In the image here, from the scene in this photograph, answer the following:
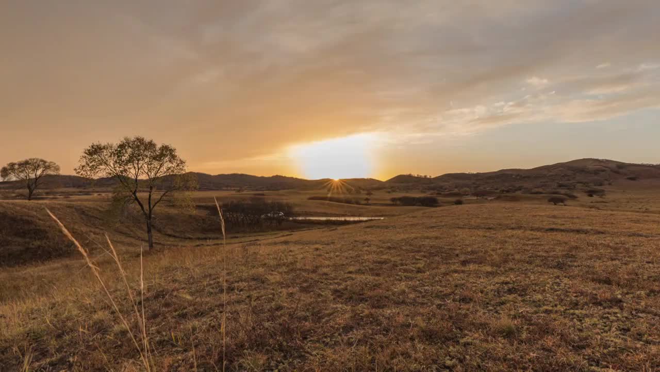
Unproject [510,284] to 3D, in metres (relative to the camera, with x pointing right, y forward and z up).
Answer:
(5.68, 8.97, -3.10)

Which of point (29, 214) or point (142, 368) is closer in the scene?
point (142, 368)

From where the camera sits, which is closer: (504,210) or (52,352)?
(52,352)

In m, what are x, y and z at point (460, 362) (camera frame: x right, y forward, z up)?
(2.32, 5.07, -3.14)

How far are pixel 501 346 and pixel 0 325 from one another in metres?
11.7

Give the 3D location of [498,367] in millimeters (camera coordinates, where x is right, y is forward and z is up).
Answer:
(2877, 4848, -3088)

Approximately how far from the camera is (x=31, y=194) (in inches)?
2739

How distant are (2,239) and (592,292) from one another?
55.4 m

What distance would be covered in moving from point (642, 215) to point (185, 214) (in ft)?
239

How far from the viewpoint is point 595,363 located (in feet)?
16.0

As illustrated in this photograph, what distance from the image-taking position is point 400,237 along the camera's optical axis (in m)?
20.0

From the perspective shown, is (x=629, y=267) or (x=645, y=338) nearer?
(x=645, y=338)

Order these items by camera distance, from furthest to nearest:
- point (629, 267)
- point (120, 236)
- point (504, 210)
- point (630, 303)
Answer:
point (120, 236) → point (504, 210) → point (629, 267) → point (630, 303)

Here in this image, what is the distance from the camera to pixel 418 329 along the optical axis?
20.0 ft

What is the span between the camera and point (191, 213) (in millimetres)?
64562

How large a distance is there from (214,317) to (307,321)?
2397 mm

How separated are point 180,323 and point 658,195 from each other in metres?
118

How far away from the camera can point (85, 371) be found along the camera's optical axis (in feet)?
17.0

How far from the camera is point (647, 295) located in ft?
25.0

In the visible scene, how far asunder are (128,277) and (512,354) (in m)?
13.8

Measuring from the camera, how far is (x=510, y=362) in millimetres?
4996

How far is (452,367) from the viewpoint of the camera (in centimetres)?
495

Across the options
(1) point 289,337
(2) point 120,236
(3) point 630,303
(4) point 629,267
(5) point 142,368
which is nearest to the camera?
(5) point 142,368
